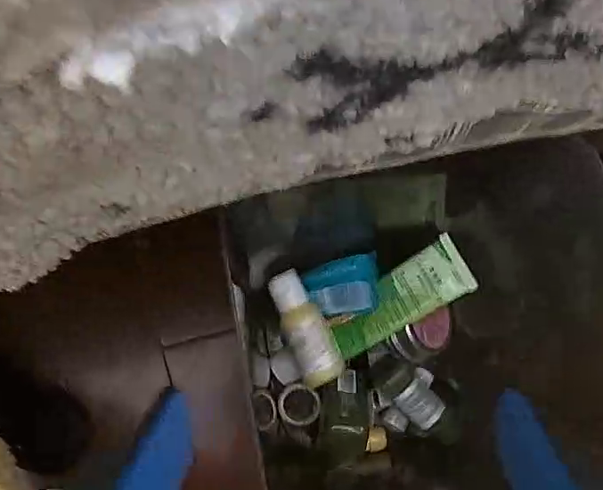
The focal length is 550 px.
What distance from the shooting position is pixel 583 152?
265 millimetres

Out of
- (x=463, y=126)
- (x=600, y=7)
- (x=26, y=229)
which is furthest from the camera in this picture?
(x=463, y=126)

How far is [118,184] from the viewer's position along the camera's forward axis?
0.466 ft

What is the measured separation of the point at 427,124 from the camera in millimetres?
172

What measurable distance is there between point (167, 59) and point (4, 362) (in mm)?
408

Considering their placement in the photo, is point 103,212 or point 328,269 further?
point 328,269

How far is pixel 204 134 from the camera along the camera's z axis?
133 mm

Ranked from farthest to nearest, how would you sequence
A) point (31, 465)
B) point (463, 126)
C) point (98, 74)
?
point (31, 465) > point (463, 126) > point (98, 74)

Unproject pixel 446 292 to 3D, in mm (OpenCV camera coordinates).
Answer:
(104, 34, 385)

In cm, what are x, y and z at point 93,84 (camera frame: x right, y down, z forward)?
(-3.9, -3.0, 9.5)

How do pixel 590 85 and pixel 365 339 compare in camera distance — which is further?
pixel 365 339

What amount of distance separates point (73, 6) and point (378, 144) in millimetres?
118

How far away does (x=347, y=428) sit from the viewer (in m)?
0.406

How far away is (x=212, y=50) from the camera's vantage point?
0.100 m

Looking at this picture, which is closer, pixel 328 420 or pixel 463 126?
pixel 463 126

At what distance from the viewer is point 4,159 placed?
0.108m

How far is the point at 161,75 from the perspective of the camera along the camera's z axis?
0.101 m

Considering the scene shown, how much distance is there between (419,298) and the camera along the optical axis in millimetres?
391

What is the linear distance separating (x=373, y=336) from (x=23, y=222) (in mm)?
302

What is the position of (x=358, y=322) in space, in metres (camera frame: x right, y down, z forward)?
(0.042, 0.057, 0.403)

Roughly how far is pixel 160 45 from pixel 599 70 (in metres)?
0.131

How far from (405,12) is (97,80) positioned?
6.4 cm

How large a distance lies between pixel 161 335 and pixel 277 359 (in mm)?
105
